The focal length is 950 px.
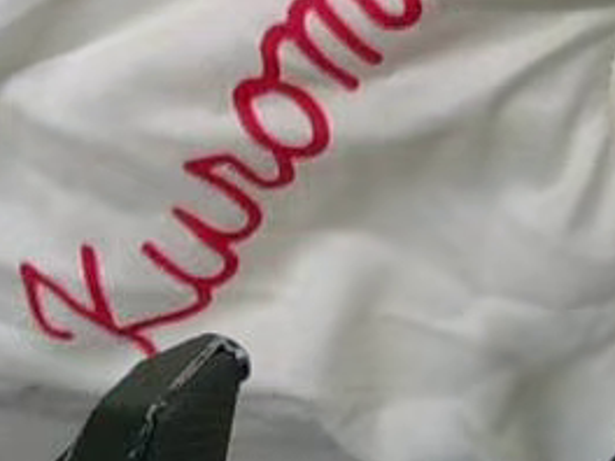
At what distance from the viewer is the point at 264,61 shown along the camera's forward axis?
173mm

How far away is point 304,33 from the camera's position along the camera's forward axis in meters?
0.17

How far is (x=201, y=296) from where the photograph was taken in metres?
0.20

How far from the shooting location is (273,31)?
0.17 metres

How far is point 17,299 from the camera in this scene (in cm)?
21.7

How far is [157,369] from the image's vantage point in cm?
9.8

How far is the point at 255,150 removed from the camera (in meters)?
0.18
